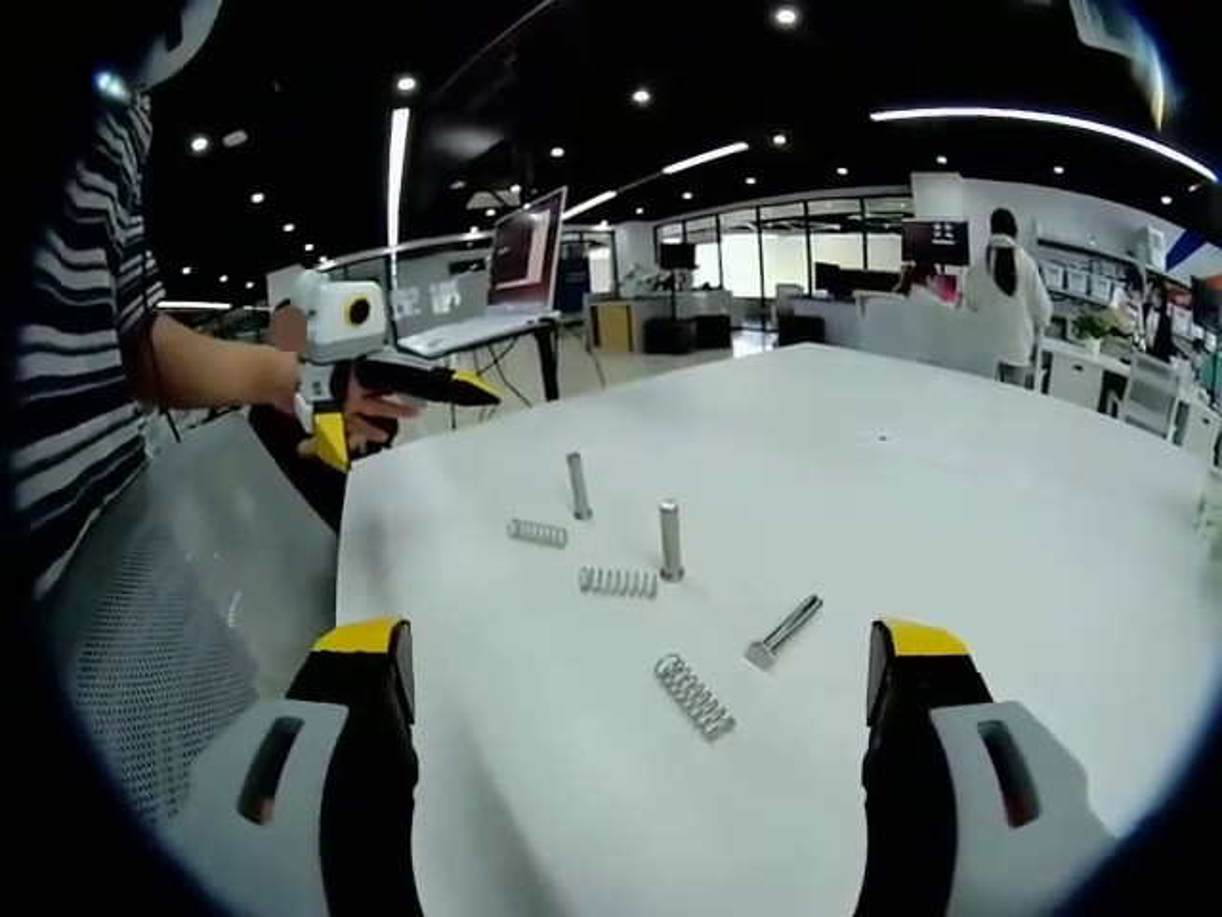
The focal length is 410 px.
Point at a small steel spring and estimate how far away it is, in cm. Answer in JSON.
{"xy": [631, 583], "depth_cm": 26.2}
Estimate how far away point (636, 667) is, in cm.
19.7
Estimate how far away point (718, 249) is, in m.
5.406
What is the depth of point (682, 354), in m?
5.190
